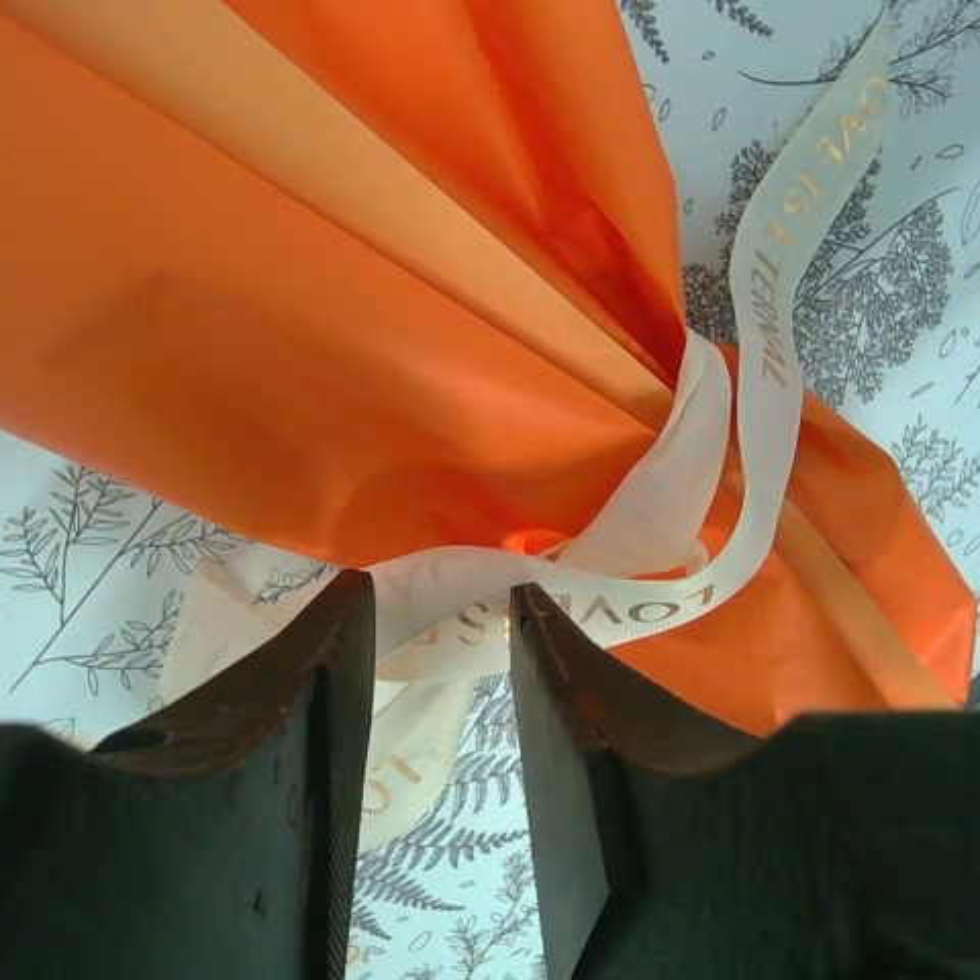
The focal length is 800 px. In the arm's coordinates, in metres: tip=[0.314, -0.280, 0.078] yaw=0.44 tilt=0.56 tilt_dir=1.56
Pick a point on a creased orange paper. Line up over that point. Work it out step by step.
Creased orange paper: pixel (194, 305)
Going straight down, the gripper lands at: (439, 592)
Offset right in the image ≈ -0.038 m
Offset up in the image ≈ 0.055 m
Image right, in the arm's axes = (cos(yaw), sin(yaw)) = (cos(0.44), sin(0.44)) = (0.905, 0.426)
Image up, in the arm's axes = (-sin(yaw), cos(yaw)) = (-0.426, 0.905)
Move = offset right × image right + offset up × image up = -0.038 × (0.905, 0.426) + 0.055 × (-0.426, 0.905) = (-0.058, 0.034) m
Target = tip + move = (0.314, -0.280) + (-0.058, 0.034) = (0.256, -0.246) m
Length of the move = √((-0.058)² + 0.034²) = 0.067 m
Lined up before moving (within 0.02 m)? 0.067 ≥ 0.02, so no
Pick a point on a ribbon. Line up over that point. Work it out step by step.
Ribbon: pixel (748, 386)
Going straight down, the gripper lands at: (439, 592)
Offset right in the image ≈ 0.070 m
Offset up in the image ≈ 0.031 m
Image right, in the arm's axes = (cos(yaw), sin(yaw)) = (cos(0.44), sin(0.44)) = (0.905, 0.426)
Image up, in the arm's axes = (-sin(yaw), cos(yaw)) = (-0.426, 0.905)
Move = offset right × image right + offset up × image up = 0.070 × (0.905, 0.426) + 0.031 × (-0.426, 0.905) = (0.050, 0.058) m
Target = tip + move = (0.314, -0.280) + (0.050, 0.058) = (0.364, -0.222) m
Length of the move = √(0.050² + 0.058²) = 0.077 m
Lined up before moving (within 0.02 m)? 0.077 ≥ 0.02, so no
